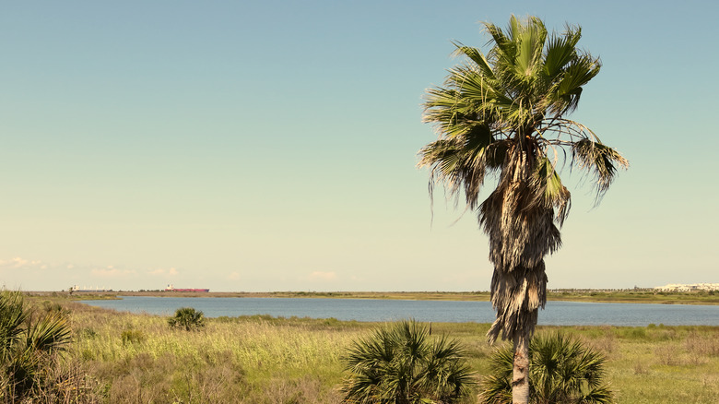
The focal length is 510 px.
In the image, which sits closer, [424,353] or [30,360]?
[30,360]

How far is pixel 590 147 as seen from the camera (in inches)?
439

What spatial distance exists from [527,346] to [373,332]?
3795 mm

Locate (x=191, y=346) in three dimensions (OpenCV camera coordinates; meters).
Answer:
(-7.29, 6.25, 22.23)

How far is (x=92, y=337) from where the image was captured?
25.2m

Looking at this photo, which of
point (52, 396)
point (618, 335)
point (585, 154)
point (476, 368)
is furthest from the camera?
point (618, 335)

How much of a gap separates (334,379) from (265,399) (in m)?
4.68

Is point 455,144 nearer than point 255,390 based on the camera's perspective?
Yes

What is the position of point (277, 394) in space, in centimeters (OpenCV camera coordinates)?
(-222, 524, 1400)

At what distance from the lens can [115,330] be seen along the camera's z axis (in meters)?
29.3

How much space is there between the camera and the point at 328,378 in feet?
60.2

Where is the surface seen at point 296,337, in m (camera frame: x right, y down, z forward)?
(-3.28, 7.01, 26.66)

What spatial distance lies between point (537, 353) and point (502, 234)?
141 inches

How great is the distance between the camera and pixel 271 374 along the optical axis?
18531 millimetres

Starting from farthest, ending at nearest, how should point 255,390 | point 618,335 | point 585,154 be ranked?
point 618,335 > point 255,390 > point 585,154

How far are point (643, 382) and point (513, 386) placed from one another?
12.2 m

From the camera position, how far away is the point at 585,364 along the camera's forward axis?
40.3ft

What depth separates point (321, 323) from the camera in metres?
56.1

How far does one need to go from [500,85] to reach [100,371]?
14.7 metres

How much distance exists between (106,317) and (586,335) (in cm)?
3914

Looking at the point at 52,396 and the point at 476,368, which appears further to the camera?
the point at 476,368

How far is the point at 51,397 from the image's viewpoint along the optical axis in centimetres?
947

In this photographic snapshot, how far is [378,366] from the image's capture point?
11.9 metres
